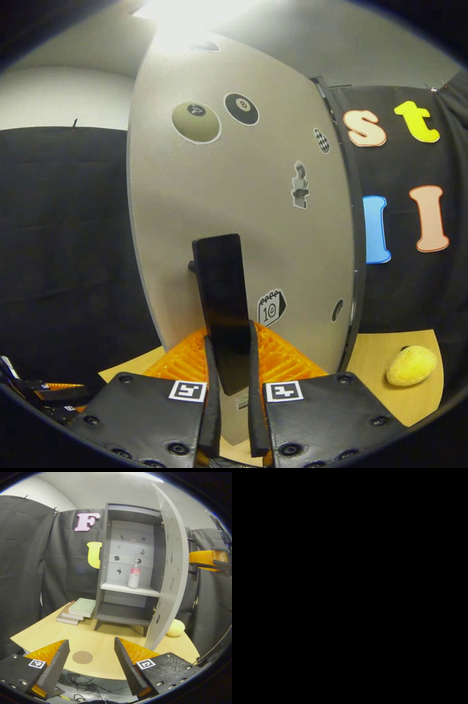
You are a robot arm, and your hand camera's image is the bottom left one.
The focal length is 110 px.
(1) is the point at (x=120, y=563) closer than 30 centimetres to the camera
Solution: No.
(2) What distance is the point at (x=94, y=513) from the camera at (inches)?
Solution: 21.6 inches.
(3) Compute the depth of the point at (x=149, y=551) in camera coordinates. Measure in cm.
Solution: 49.5 centimetres.
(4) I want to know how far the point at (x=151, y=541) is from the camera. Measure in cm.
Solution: 48.3 centimetres.
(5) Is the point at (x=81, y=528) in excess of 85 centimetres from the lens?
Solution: No.
